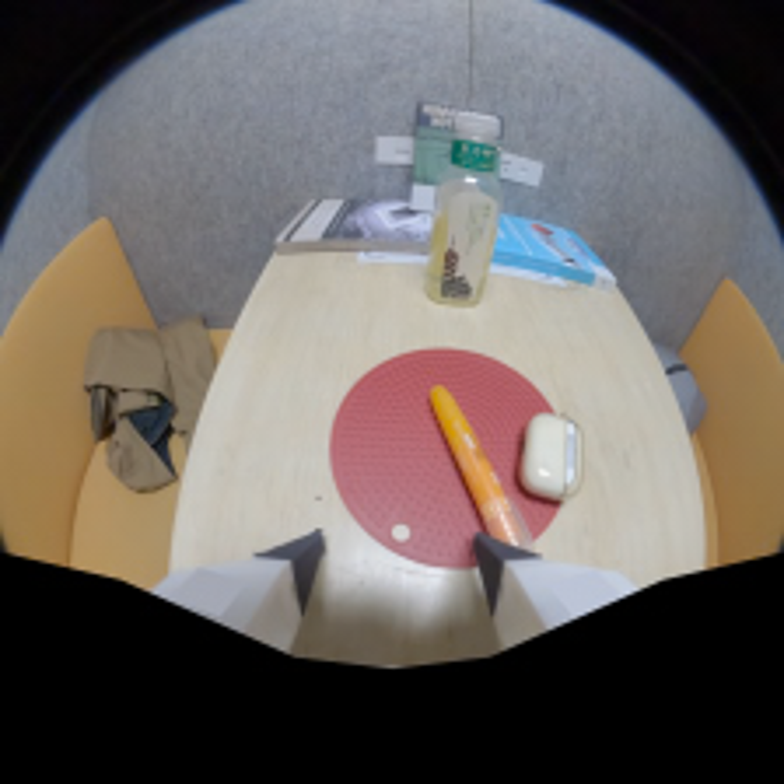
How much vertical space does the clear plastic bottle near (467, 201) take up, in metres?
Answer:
0.171
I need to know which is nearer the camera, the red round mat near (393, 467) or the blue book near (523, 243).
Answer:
red round mat
